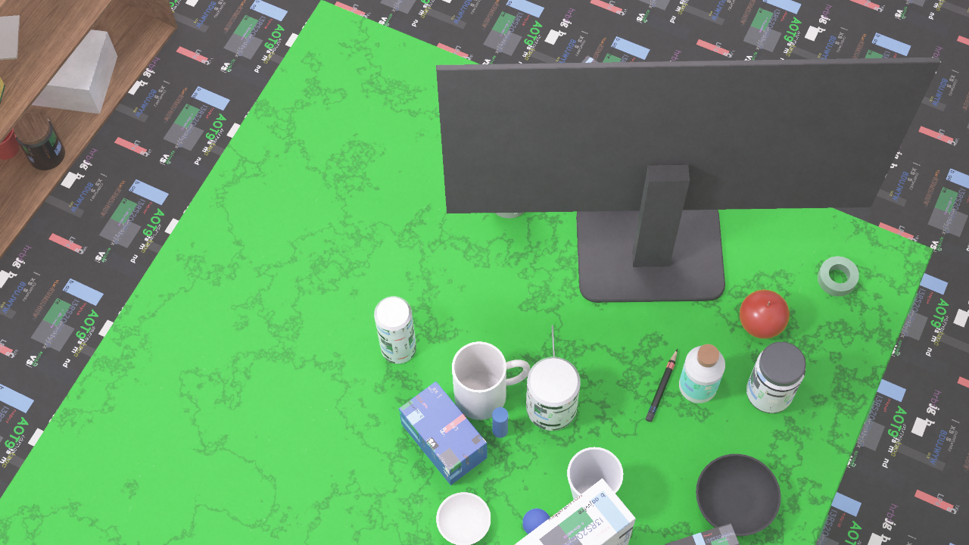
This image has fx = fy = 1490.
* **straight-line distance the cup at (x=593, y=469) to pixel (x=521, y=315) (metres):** 0.3
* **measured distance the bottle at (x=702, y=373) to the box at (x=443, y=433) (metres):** 0.4
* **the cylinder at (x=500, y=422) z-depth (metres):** 2.1
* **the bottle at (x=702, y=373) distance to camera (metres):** 2.1
